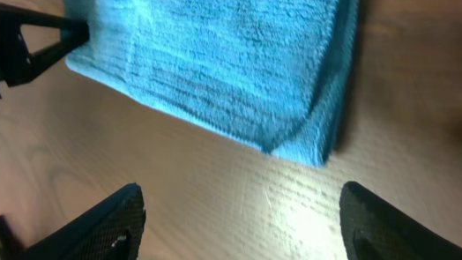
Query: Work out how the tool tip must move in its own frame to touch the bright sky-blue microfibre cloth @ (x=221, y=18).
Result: 9 millimetres left / 47 millimetres up / 87 millimetres forward
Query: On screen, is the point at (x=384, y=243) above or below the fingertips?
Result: below
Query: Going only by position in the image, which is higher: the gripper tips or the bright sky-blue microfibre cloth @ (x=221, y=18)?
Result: the bright sky-blue microfibre cloth @ (x=221, y=18)
